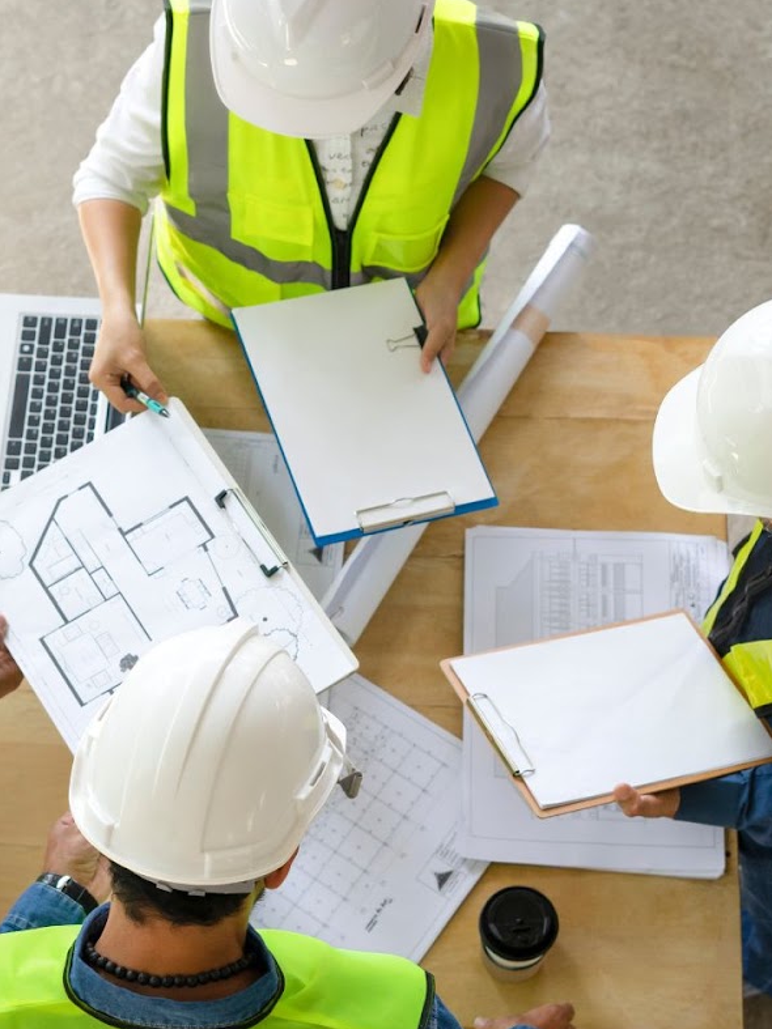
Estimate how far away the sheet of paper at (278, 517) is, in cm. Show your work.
Endpoints: (213, 428), (326, 598)
True span ≈ 30.1 cm
Span in the image = √((326 - 213)² + (598 - 428)²) = 204 px
Focal length ≈ 1460 px
Depth = focal length · true span / span in the image = 1460 · 30.1 / 204 = 215.4 cm
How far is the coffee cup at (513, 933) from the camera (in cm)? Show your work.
Endpoints: (518, 885), (518, 980)
True span ≈ 11.9 cm
Span in the image = 980 - 885 = 95 px
Depth = focal length · true span / span in the image = 1460 · 11.9 / 95 = 182.9 cm
